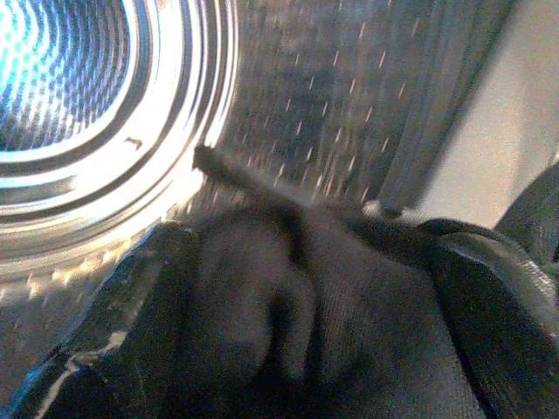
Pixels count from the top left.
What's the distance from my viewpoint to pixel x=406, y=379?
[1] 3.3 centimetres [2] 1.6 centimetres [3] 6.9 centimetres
3
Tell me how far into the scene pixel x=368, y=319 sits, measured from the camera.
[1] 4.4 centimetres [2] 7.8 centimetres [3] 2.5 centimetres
2
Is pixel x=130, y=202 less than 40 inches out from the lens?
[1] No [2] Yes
2
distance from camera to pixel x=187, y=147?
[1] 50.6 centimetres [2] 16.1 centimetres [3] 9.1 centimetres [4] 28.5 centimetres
1
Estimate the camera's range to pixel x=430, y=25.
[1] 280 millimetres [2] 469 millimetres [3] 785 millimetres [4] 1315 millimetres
1
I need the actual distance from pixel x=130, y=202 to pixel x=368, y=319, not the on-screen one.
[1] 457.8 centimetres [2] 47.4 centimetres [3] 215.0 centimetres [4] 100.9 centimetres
2
